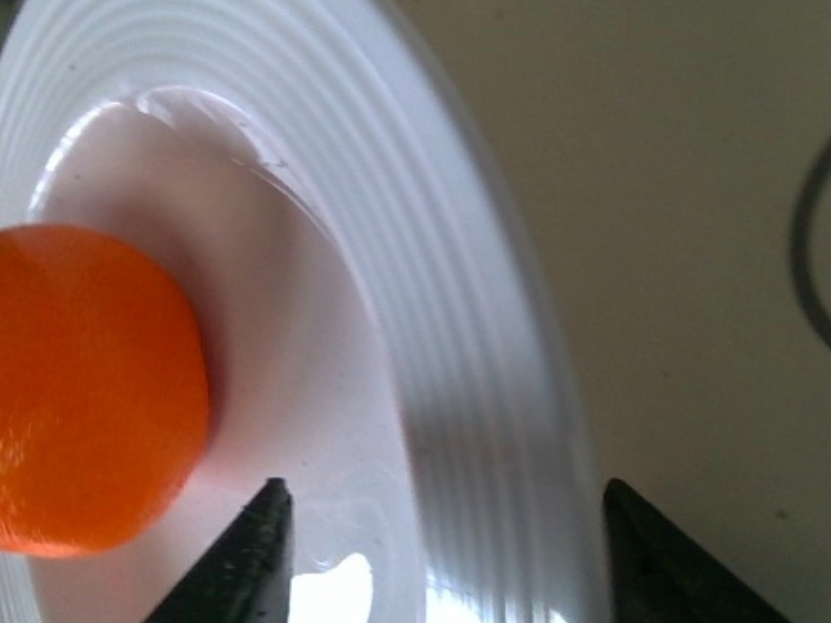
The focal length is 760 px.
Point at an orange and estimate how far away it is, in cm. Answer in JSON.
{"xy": [53, 423], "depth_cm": 13.8}
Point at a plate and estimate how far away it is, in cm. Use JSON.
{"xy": [214, 97], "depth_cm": 12.7}
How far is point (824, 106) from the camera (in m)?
0.08
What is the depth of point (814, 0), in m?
0.08
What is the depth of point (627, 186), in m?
0.10
